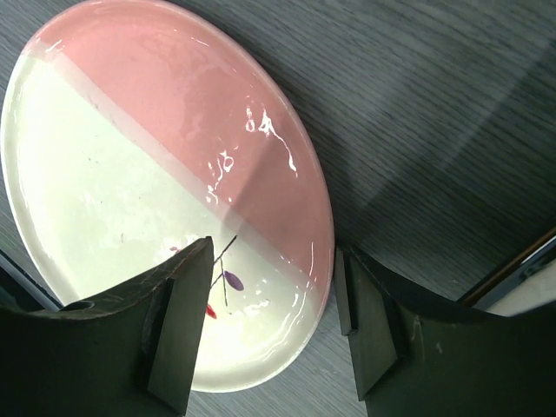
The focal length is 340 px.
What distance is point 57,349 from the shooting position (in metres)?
0.05

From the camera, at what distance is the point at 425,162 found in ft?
0.42

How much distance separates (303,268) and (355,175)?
0.05m

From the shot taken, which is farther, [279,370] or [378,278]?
[279,370]

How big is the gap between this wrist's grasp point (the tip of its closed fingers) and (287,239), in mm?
9

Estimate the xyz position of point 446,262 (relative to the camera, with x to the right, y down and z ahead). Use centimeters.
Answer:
(6.8, 2.2, 13.6)

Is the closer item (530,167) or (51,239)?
(530,167)

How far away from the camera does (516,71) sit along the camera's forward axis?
0.11m

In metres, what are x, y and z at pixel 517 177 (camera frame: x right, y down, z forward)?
(0.083, -0.011, 0.118)

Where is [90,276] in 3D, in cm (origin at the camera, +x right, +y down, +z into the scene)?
(-12.2, 4.4, 21.8)

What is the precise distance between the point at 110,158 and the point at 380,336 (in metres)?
0.16

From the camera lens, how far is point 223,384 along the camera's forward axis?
196 millimetres

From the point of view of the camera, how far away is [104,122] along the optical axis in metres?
0.17

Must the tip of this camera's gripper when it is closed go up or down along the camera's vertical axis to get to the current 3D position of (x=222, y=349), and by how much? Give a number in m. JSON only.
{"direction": "down", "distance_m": 0.062}

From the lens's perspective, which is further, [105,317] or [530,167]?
[530,167]

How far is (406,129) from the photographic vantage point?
0.13 m

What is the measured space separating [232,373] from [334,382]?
0.189 ft

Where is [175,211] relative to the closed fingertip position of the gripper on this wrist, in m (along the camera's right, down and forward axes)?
(-0.050, -0.016, 0.024)

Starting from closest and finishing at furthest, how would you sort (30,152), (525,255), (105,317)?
(105,317) < (525,255) < (30,152)

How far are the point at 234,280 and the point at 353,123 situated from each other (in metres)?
0.10

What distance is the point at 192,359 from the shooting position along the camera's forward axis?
0.388ft

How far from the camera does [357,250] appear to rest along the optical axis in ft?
0.43

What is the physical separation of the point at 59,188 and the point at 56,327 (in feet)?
0.62

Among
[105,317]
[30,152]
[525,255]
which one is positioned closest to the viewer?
[105,317]

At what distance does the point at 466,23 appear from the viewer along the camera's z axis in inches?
4.33

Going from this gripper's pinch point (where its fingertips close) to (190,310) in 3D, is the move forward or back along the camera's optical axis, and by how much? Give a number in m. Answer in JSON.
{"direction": "back", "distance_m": 0.035}

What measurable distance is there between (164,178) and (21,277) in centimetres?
19.0
